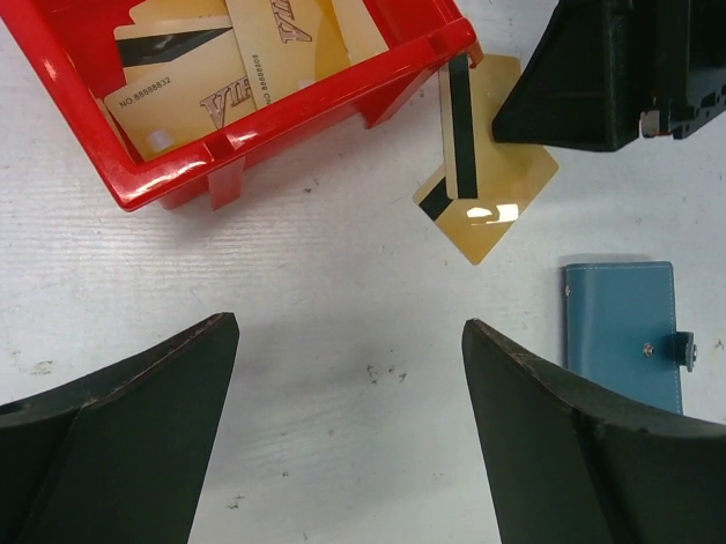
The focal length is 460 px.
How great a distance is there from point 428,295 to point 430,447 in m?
0.082

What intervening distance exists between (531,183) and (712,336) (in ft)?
0.561

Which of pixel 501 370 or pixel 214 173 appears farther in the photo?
pixel 214 173

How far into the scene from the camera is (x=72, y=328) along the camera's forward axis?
0.646ft

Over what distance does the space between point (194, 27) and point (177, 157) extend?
0.360 feet

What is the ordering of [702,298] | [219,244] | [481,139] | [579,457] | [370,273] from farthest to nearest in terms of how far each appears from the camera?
1. [702,298]
2. [481,139]
3. [370,273]
4. [219,244]
5. [579,457]

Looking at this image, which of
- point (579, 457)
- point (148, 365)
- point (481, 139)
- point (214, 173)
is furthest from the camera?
point (481, 139)

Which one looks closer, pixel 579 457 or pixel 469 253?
pixel 579 457

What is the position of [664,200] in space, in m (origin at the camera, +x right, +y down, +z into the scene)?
(0.198, -0.047, 0.297)

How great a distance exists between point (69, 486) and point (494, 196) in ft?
0.784

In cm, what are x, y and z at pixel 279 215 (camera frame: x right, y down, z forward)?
(-4.1, -2.8, 22.5)

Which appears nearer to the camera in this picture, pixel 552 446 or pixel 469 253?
pixel 552 446

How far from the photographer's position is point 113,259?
20.3cm

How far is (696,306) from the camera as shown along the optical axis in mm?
300

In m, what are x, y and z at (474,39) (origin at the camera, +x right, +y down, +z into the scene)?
(0.043, -0.089, 0.174)

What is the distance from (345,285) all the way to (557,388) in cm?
15.3

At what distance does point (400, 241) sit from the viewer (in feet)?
0.796

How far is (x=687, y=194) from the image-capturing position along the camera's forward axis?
303 millimetres

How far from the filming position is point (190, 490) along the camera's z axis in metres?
0.113

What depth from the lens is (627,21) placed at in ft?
0.560

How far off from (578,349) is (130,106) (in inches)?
10.27

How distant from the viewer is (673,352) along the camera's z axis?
10.62 inches

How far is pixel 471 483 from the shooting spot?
247 mm
